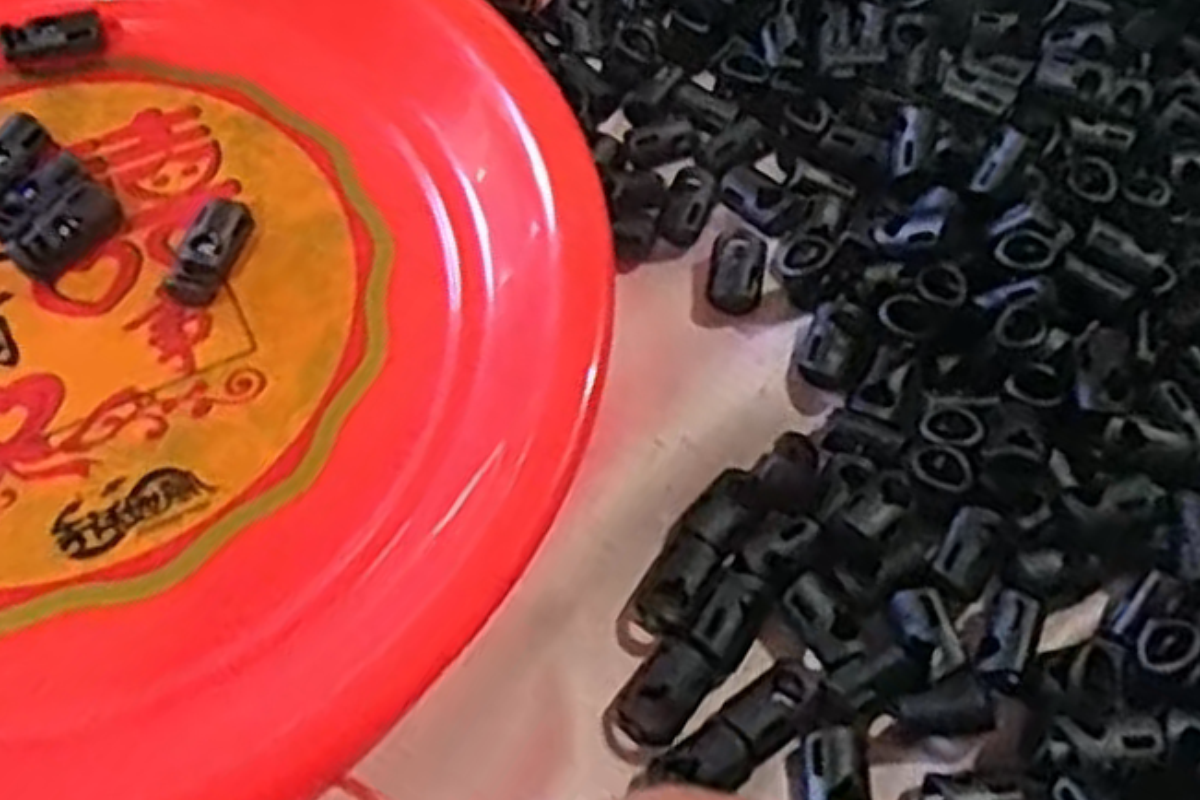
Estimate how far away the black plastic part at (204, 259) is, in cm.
30.6
